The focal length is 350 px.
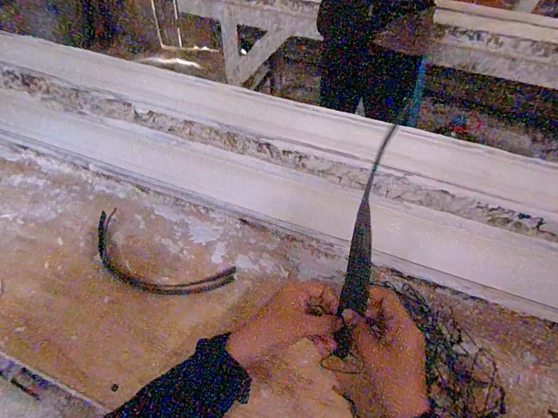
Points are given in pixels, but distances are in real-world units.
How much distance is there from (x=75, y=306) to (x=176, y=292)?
0.429 ft

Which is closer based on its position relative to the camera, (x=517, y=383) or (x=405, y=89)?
(x=517, y=383)

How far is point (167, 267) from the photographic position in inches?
20.26

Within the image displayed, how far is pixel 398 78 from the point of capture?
3.853 feet

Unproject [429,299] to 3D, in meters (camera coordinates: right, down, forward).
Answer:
(0.208, 0.125, 0.487)

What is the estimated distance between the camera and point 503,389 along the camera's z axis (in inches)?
16.33

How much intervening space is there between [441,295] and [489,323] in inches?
2.62

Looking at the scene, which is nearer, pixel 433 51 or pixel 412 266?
pixel 412 266

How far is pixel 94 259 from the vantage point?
513mm

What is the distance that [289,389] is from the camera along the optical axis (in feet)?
1.334

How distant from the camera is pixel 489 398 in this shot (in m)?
0.406

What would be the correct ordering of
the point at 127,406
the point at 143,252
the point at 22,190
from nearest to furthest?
the point at 127,406
the point at 143,252
the point at 22,190

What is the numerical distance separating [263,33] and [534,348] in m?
1.411

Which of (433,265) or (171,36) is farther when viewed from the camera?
(171,36)

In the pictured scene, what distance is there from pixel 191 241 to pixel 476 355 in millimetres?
416

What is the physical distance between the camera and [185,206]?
1.922ft

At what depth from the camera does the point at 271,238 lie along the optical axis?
1.830 ft

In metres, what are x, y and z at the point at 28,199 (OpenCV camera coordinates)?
(-0.425, -0.016, 0.591)

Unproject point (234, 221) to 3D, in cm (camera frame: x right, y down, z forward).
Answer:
(-7.4, 2.0, 57.6)

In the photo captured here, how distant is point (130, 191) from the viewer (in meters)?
0.602

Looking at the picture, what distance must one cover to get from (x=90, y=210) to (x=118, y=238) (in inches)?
3.21

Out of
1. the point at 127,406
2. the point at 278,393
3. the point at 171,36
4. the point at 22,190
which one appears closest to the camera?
the point at 127,406

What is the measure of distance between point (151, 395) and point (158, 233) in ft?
0.822
